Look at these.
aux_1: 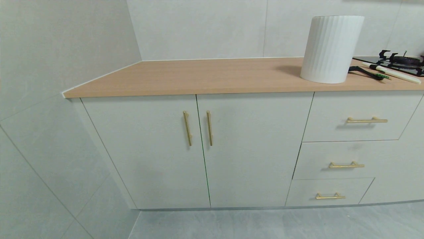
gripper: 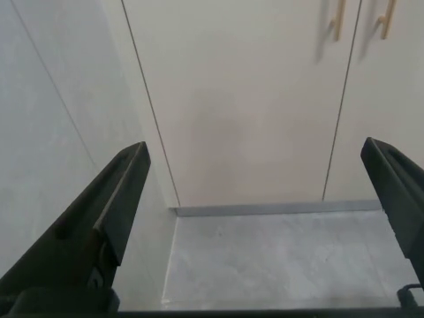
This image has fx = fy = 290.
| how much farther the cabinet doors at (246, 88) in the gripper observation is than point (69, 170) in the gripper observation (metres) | 0.171 |
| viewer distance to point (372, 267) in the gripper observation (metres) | 0.696 |
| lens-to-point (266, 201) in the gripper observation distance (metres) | 0.738 |
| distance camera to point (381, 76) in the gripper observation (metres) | 0.522 |
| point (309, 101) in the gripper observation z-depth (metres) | 0.557 |
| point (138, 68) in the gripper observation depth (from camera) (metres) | 0.522 |
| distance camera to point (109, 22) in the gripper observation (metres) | 0.472 |
